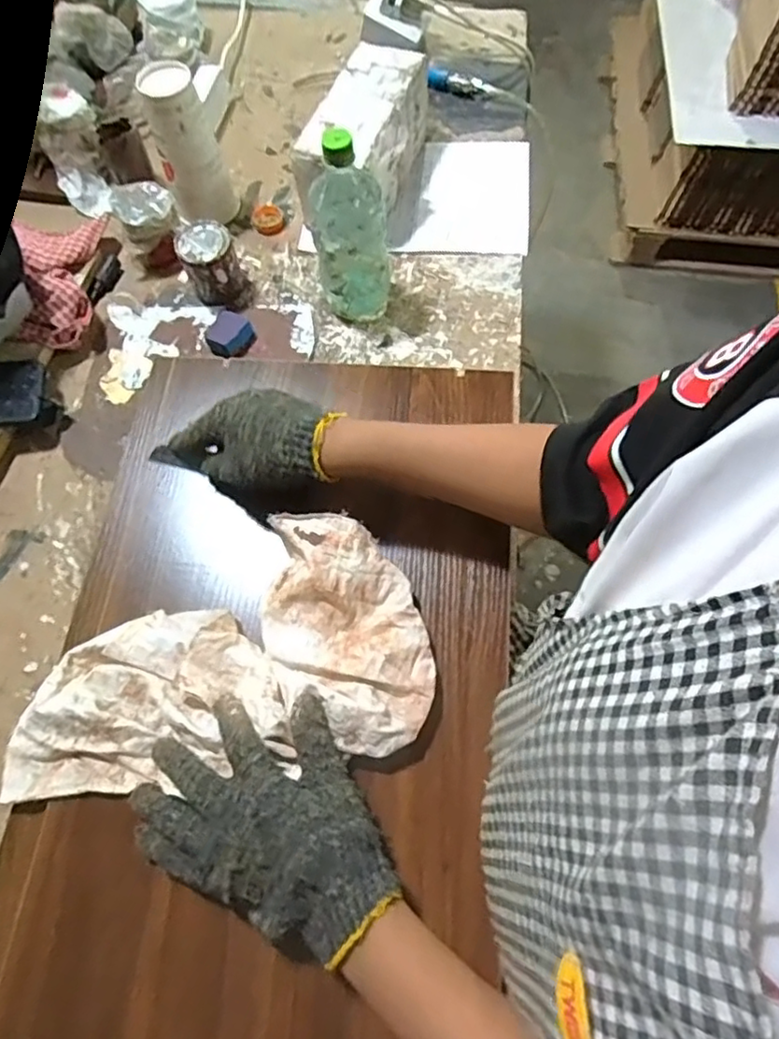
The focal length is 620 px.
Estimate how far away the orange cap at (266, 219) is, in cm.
82.7
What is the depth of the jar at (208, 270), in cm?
75.8
